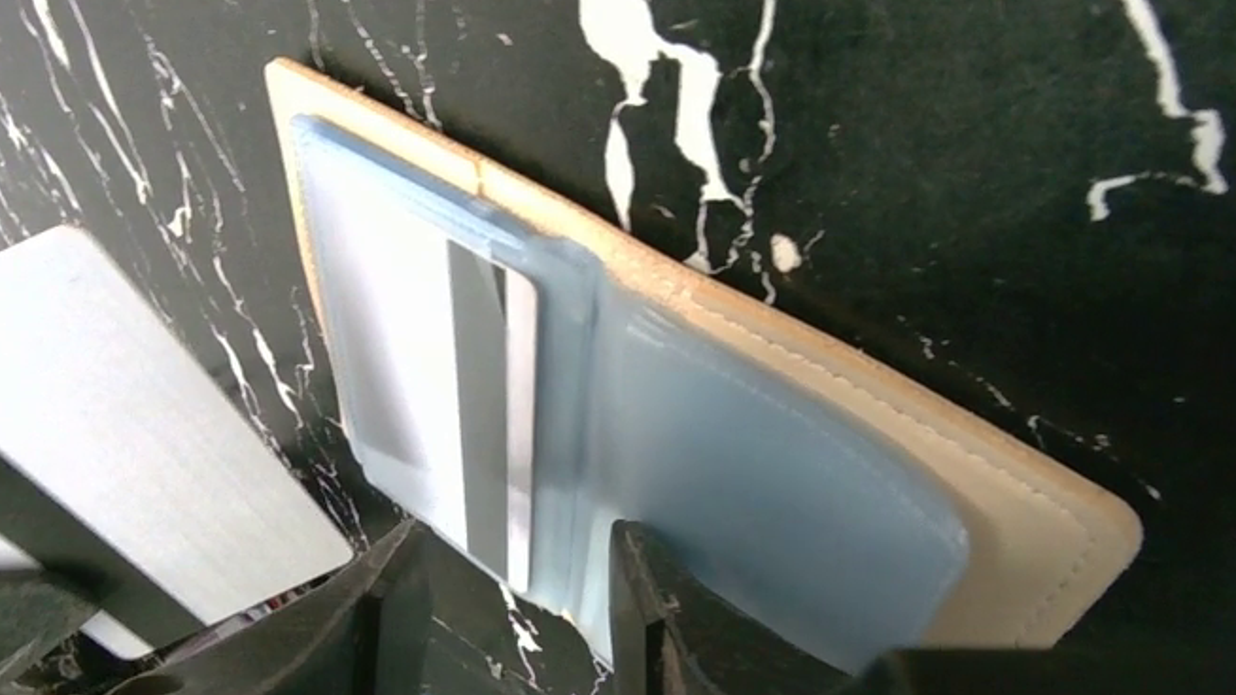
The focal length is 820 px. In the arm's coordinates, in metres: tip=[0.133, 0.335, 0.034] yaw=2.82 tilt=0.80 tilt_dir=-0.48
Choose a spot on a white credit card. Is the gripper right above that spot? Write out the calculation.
White credit card: at (8, 395)
Spot straight below the gripper: (561, 504)
Offset right in the image ≈ -0.055 m
Offset up in the image ≈ 0.033 m
Image right, in the arm's axes = (cos(yaw), sin(yaw)) = (cos(2.82), sin(2.82)) = (-0.949, 0.316)
Image up, in the arm's axes = (-sin(yaw), cos(yaw)) = (-0.316, -0.949)
Move = offset right · image right + offset up · image up = -0.055 · (-0.949, 0.316) + 0.033 · (-0.316, -0.949) = (0.042, -0.049) m
Target = tip + move = (0.133, 0.335) + (0.042, -0.049) = (0.175, 0.286) m
Distance to move = √(0.042² + (-0.049)²) = 0.065 m
Lined up (within 0.02 m)? 0.065 ≥ 0.02, so no
